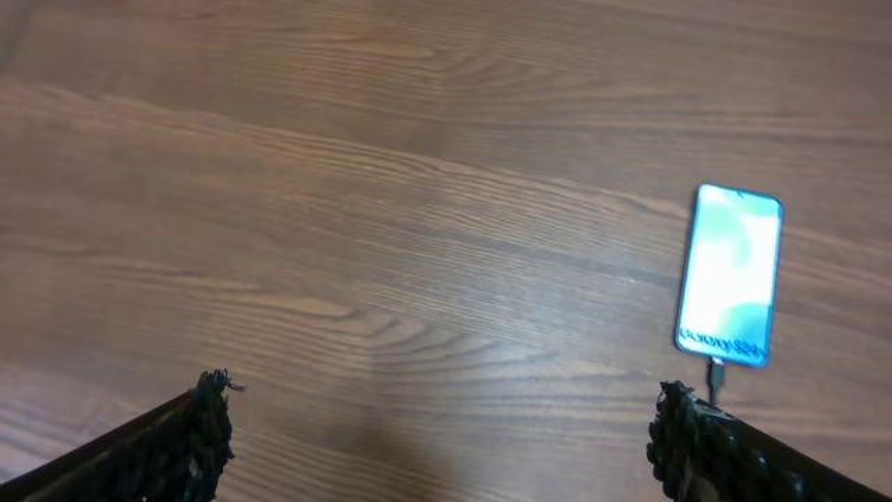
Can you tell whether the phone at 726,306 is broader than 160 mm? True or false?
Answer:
false
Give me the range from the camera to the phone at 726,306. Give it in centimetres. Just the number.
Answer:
39.5
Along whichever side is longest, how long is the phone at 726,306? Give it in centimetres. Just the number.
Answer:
15.8
